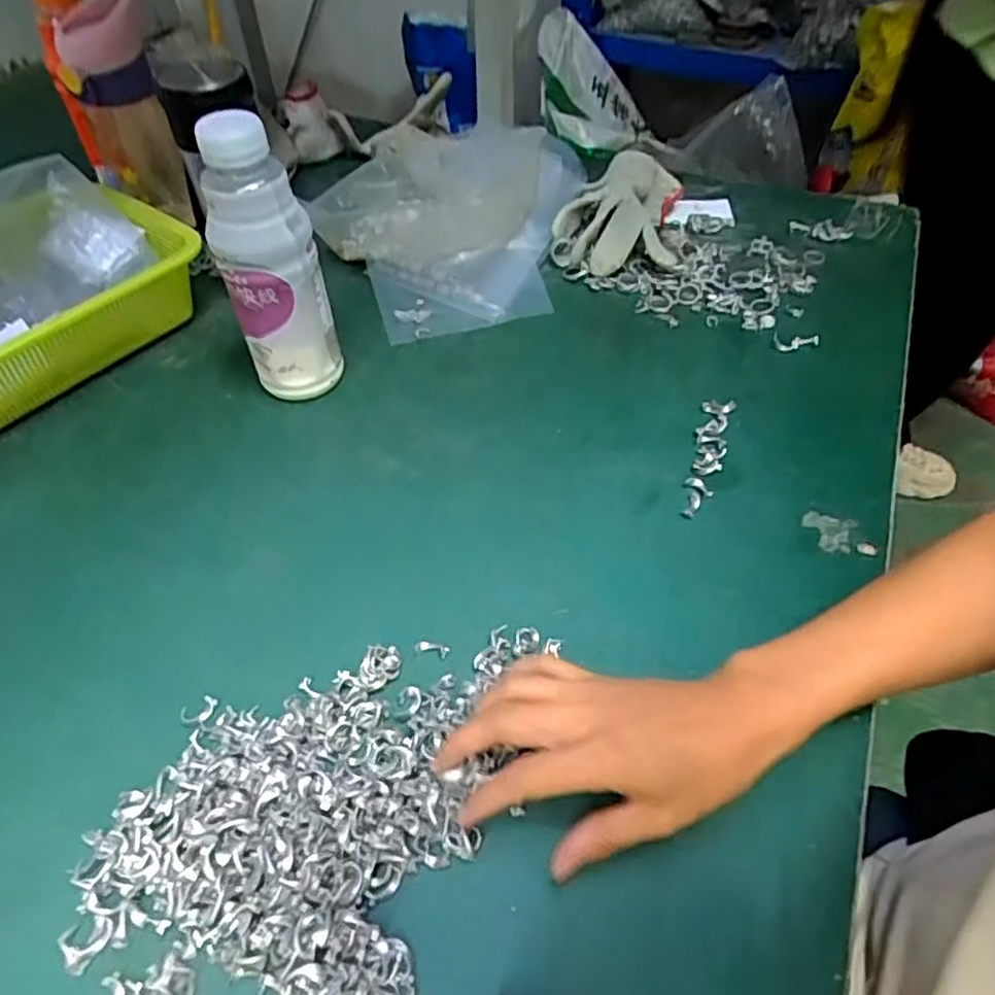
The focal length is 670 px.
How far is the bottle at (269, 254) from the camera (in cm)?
47.4
